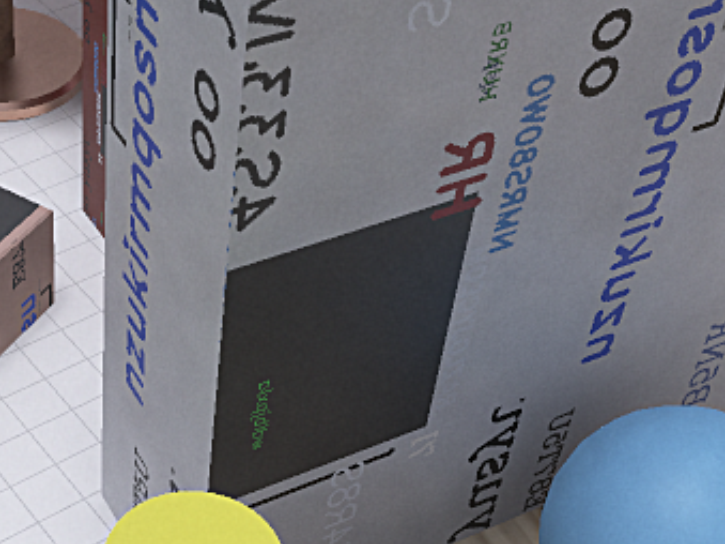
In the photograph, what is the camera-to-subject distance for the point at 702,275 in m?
0.392

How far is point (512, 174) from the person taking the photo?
12.74 inches

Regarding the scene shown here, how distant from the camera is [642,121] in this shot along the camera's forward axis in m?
0.336

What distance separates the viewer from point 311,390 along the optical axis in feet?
1.099

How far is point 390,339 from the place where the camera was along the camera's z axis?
338 mm

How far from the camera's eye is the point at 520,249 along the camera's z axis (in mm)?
343

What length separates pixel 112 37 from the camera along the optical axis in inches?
12.26

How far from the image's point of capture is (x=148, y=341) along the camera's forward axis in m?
0.344
